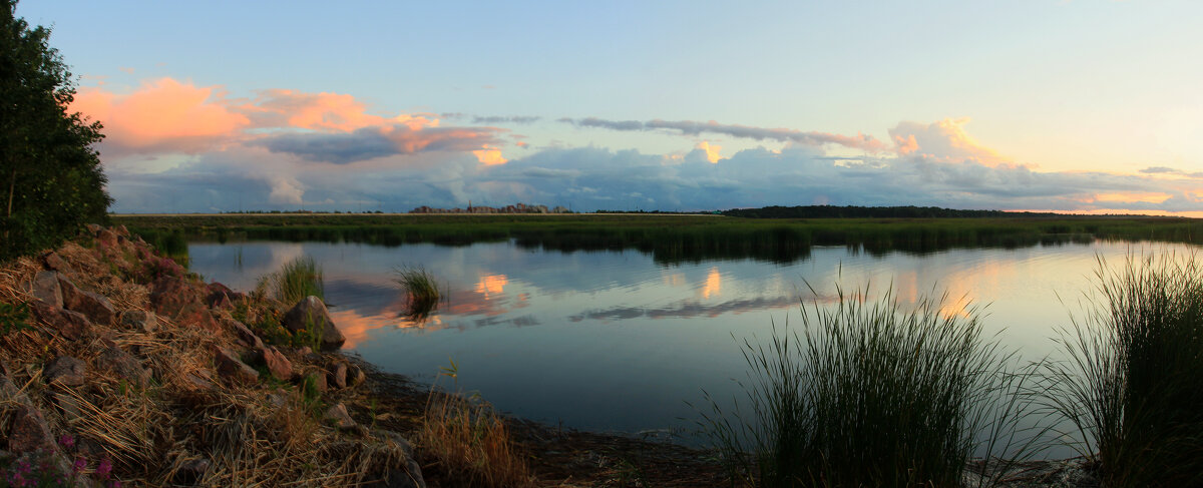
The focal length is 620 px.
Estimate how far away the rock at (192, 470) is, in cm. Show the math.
Edge pixels: (175, 471), (207, 471)
Actual size ≈ 20.6 cm
Size in the image = 207 - 175 = 32 px
Distance = focal length * actual size / size in the image = 620 * 20.6 / 32 = 399.1 cm
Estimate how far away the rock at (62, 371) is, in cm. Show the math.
Edge pixels: (43, 371), (87, 371)
Actual size ≈ 32.4 cm
Size in the image = 87 - 43 = 44 px
Distance = focal length * actual size / size in the image = 620 * 32.4 / 44 = 456.5 cm
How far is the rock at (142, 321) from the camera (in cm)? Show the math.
Edge pixels: (120, 318), (158, 323)
Actual size ≈ 38.6 cm
Size in the image = sqrt((158 - 120)^2 + (323 - 318)^2) = 38 px
Distance = focal length * actual size / size in the image = 620 * 38.6 / 38 = 629.8 cm
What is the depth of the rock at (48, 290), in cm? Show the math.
Edge pixels: (51, 271), (51, 306)
Actual size ≈ 32.8 cm
Size in the image = 306 - 271 = 35 px
Distance = focal length * actual size / size in the image = 620 * 32.8 / 35 = 581.0 cm
